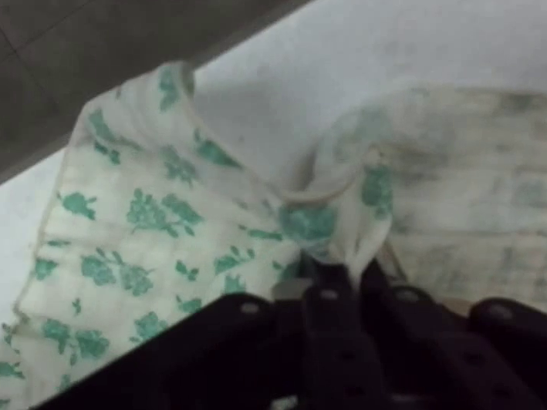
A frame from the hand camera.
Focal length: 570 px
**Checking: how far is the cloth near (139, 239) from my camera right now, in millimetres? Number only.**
182

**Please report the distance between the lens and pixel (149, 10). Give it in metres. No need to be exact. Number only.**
1.04

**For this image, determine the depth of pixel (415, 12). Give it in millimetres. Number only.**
158

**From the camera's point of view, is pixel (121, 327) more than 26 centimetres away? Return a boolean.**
False

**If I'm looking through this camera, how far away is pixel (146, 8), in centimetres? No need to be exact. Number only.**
104

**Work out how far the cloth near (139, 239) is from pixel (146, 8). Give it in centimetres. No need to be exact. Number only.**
95

